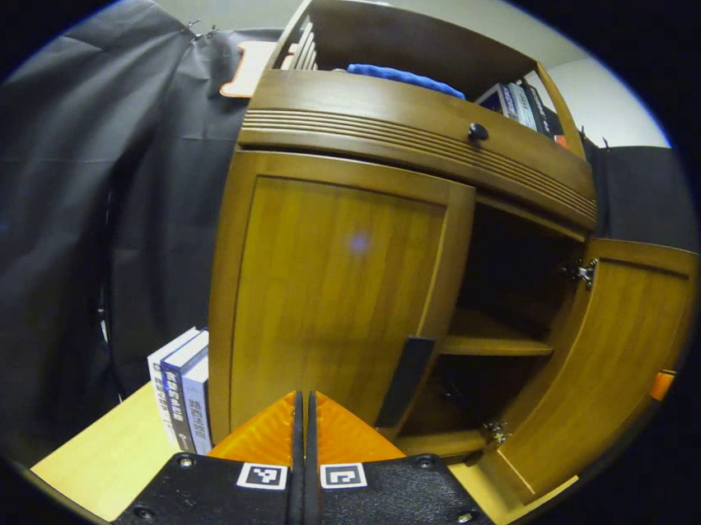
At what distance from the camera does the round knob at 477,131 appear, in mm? 255 mm
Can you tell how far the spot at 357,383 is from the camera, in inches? 11.6 in
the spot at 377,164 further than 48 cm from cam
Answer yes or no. no
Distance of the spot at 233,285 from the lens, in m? 0.259 m
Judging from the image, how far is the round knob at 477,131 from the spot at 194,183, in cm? 66.3 cm
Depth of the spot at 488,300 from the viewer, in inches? 22.2 in
